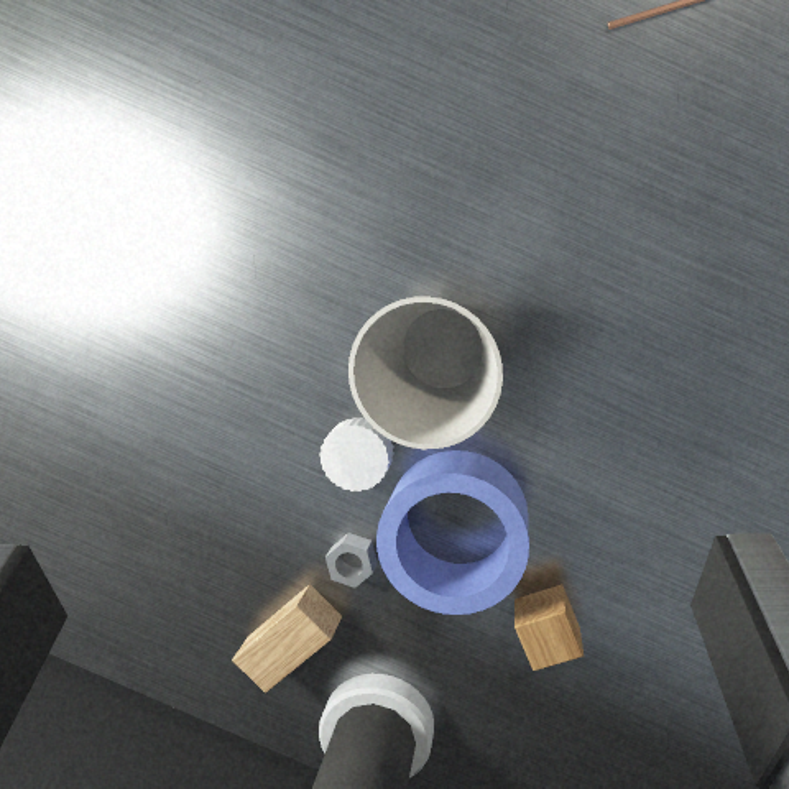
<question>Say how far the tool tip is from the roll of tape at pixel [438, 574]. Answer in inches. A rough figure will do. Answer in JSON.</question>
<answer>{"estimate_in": 15}</answer>
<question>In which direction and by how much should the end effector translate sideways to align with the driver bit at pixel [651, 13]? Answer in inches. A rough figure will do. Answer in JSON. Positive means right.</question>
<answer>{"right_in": 6}</answer>
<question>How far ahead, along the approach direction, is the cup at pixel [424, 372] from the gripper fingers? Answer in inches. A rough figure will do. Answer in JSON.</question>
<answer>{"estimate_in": 12}</answer>
